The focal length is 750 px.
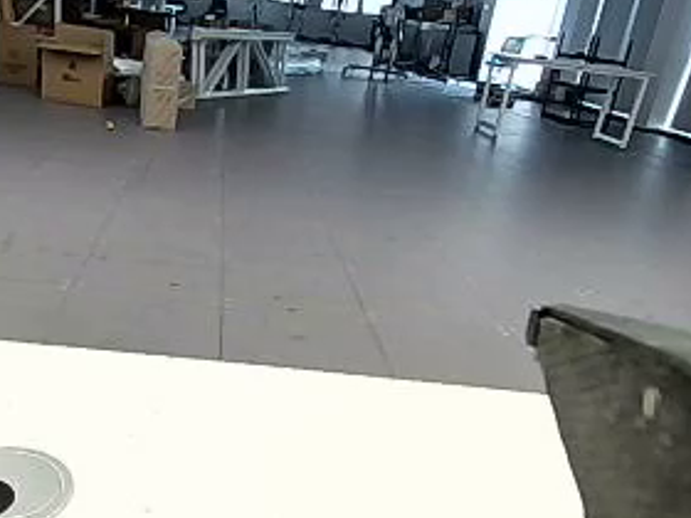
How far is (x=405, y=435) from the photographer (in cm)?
39.4

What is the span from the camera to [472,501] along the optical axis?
358mm

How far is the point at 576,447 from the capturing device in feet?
0.309

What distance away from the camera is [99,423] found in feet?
1.154

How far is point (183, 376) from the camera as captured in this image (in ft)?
1.324

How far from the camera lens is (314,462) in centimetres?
35.9

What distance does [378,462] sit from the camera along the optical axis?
369 millimetres

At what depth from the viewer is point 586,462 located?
91 millimetres

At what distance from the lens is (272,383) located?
414mm
